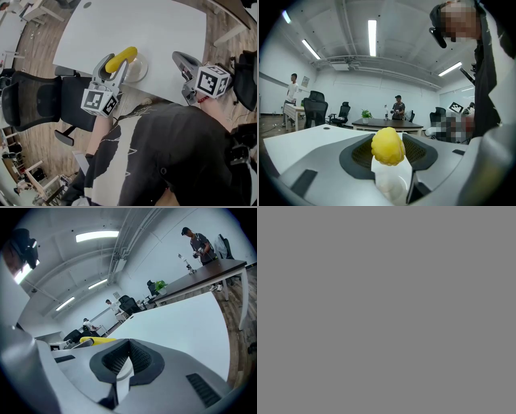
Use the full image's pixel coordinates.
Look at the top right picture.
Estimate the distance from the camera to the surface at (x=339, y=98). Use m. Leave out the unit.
2.48

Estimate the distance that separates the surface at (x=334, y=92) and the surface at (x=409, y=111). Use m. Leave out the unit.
3.86

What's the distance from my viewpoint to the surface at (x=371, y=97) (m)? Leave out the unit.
2.76

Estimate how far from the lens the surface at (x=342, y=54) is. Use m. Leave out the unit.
2.09

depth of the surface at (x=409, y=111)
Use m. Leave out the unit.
2.73

